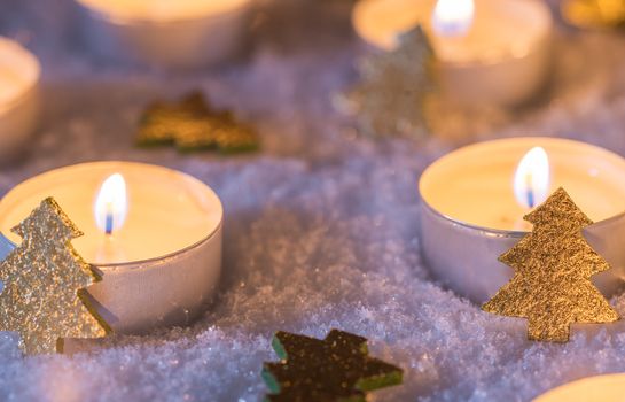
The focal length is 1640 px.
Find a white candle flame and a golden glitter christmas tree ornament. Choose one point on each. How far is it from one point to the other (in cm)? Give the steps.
White candle flame: pixel (532, 178), depth ≈ 27.7 cm
Golden glitter christmas tree ornament: pixel (553, 273), depth ≈ 26.0 cm
Difference across the image ≈ 1.5 cm
Depth difference = 27.7 − 26.0 = 1.7 cm
Straight-line distance = √(difference across the image² + depth difference²) = √(1.5² + 1.7²) = 2.3 cm
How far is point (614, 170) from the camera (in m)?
0.284
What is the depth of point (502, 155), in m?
0.294
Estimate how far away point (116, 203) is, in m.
0.274
